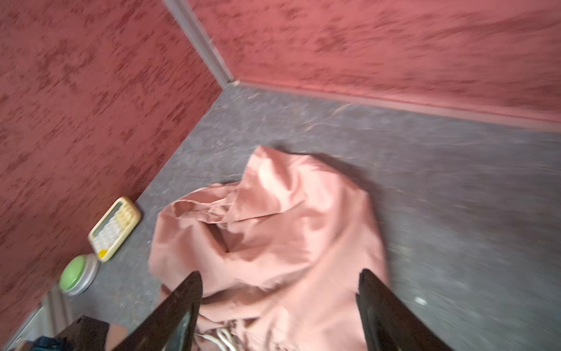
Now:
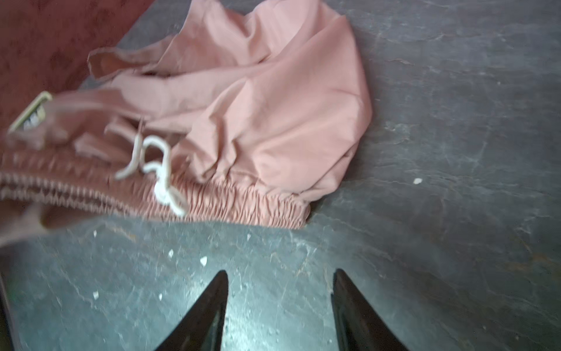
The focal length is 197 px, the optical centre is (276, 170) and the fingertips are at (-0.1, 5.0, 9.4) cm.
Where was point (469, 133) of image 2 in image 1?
[455, 259]
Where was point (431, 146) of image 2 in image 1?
[428, 269]
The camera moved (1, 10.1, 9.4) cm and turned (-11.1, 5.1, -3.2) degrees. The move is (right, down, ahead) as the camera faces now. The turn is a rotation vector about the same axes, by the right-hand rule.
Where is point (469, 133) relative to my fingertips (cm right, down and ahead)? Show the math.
Match in image 1: (455, 259)
Lens distortion: small, but non-square pixels can throw off triangulation
Estimated depth ≈ 19.5 cm
Right of the camera ≈ 19.1 cm
Down from the camera ≈ -3.4 cm
From the fingertips = (right, down, depth) - fingertips = (19.1, -3.4, 19.5) - (-0.1, 5.0, 9.4) = (19.2, -8.4, 10.1) cm
Would the fingertips close on that exact spot? no
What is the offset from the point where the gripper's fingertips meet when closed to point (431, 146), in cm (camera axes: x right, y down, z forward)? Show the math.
Match in image 1: (428, 269)
Lens distortion: small, but non-square pixels can throw off triangulation
Estimated depth ≈ 20.0 cm
Right of the camera ≈ 15.8 cm
Down from the camera ≈ -2.2 cm
From the fingertips = (right, down, depth) - fingertips = (15.8, -2.2, 20.0) - (-0.1, 5.0, 9.4) = (15.9, -7.2, 10.6) cm
Would the fingertips close on that exact spot? no
